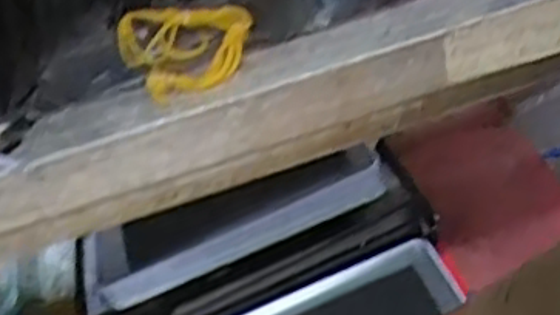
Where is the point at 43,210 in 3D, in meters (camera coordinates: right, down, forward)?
(-0.085, 0.019, 0.324)

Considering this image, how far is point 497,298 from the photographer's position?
0.302m

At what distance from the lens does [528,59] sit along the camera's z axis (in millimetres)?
319

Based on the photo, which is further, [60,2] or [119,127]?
[60,2]

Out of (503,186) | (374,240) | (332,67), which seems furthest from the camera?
(503,186)

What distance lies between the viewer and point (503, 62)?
1.041 ft

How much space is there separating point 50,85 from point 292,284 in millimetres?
250

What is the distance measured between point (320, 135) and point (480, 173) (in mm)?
304

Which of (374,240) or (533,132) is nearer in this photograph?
(374,240)

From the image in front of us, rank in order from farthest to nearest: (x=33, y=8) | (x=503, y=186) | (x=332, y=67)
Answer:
(x=503, y=186), (x=33, y=8), (x=332, y=67)

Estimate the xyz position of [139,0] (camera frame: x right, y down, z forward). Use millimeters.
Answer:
(-55, -61, 346)

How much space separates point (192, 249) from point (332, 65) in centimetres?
25.4

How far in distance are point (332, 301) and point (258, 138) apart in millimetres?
232

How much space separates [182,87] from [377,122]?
0.240 feet

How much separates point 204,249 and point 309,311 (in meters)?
0.073

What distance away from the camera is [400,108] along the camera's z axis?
0.326 meters

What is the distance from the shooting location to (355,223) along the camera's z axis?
21.24 inches

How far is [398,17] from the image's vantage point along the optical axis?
0.318 metres

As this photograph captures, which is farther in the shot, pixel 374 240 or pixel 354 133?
pixel 374 240

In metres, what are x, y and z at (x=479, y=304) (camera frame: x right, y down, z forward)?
(0.071, 0.052, 0.310)

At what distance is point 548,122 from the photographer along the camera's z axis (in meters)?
0.616

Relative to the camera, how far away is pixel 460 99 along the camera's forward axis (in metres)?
0.329

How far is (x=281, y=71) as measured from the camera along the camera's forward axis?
1.028 feet
